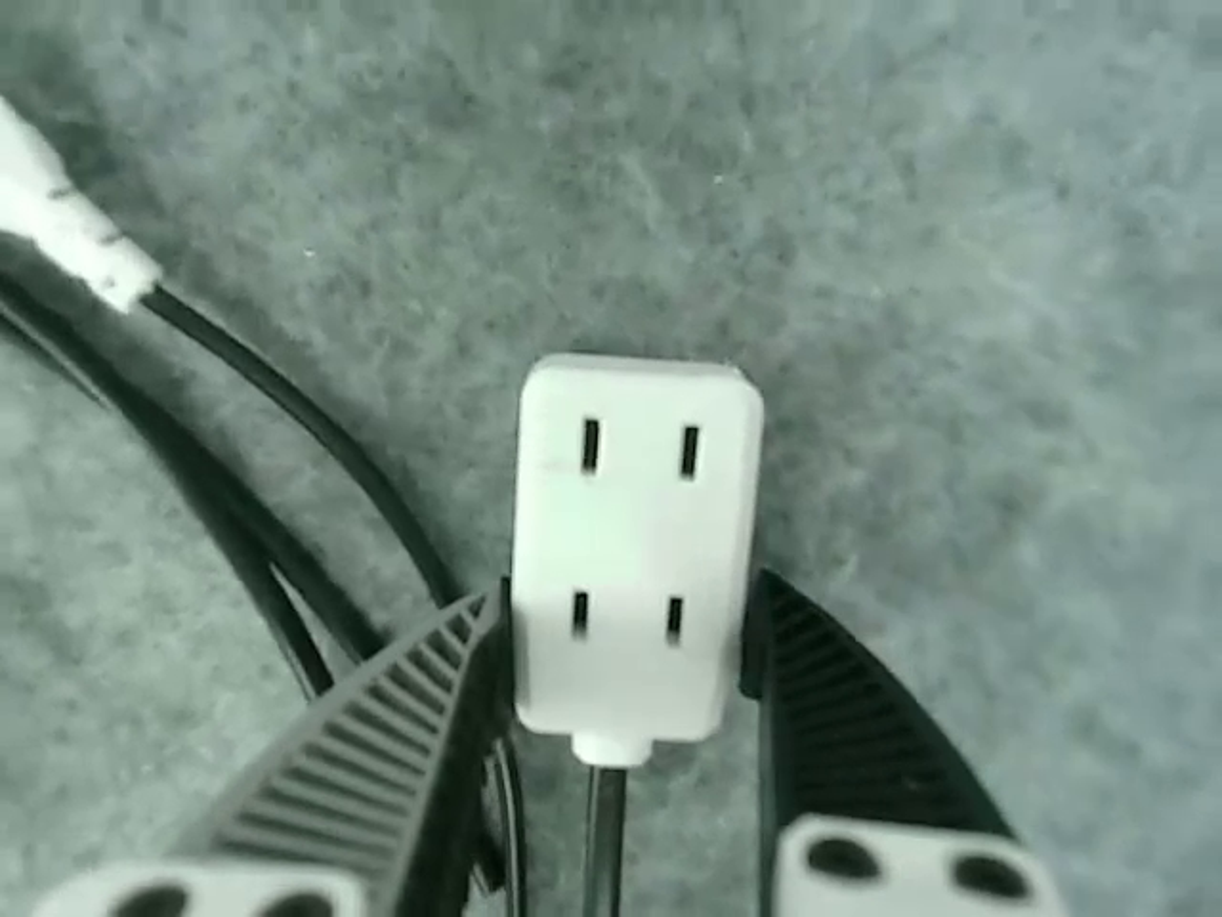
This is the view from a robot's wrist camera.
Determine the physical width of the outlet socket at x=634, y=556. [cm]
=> The outlet socket at x=634, y=556: about 3.0 centimetres.
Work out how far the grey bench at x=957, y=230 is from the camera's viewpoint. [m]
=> Estimated at 0.115 metres.
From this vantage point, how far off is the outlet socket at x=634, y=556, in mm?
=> Maybe 107 millimetres.
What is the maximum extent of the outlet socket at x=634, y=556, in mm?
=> About 54 millimetres.
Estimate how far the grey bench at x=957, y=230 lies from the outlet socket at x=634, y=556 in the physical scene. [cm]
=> 6.1 centimetres or so.
